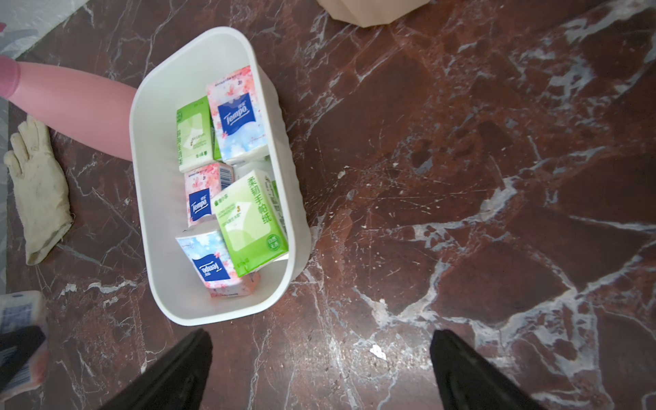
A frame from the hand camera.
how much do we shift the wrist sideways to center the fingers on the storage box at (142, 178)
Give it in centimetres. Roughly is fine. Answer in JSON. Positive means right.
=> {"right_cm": -19}
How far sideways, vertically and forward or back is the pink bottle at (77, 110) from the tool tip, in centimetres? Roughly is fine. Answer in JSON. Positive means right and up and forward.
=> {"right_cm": -24, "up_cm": 7, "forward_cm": 18}
